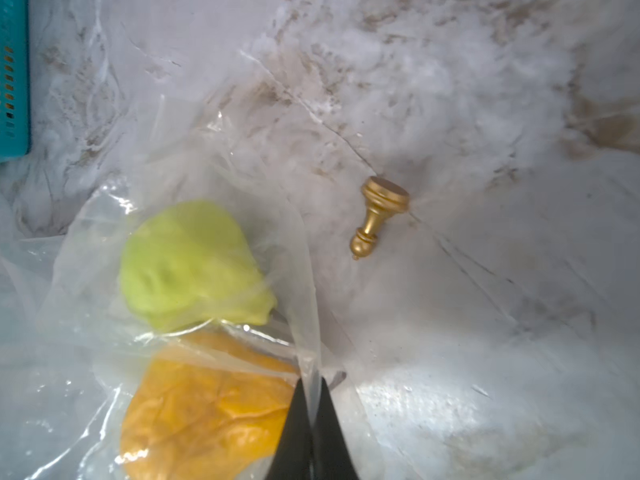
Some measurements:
- 3D distance between the spot at pixel x=484, y=191 and the spot at pixel x=3, y=122 (mm): 498
- the spot at pixel x=394, y=137 z-depth (mm): 145
- the spot at pixel x=3, y=122 depth value (mm): 305
- the spot at pixel x=493, y=367-the spot at pixel x=25, y=129 closer to camera: spot at pixel x=493, y=367
- the spot at pixel x=37, y=82 depth from viewpoint (mm): 323
- real distance the spot at pixel x=493, y=367 to the spot at pixel x=37, y=82 (mm): 534
- lens-to-spot at pixel x=484, y=191 distance (mm): 129
